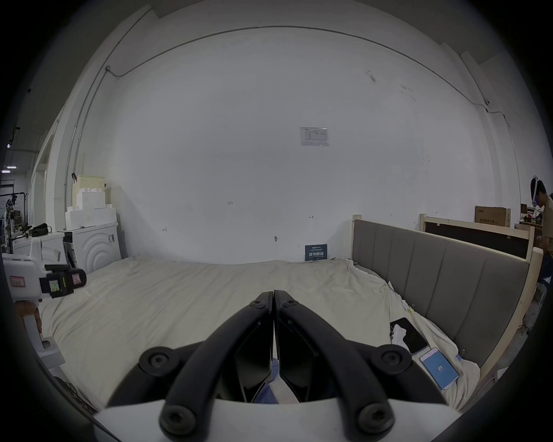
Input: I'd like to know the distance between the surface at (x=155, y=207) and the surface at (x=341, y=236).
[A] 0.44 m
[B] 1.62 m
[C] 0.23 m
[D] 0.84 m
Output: B
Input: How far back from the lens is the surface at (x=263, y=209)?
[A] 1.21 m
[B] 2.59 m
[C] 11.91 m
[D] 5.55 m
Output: A
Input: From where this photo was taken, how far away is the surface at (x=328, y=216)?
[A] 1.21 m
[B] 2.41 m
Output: A
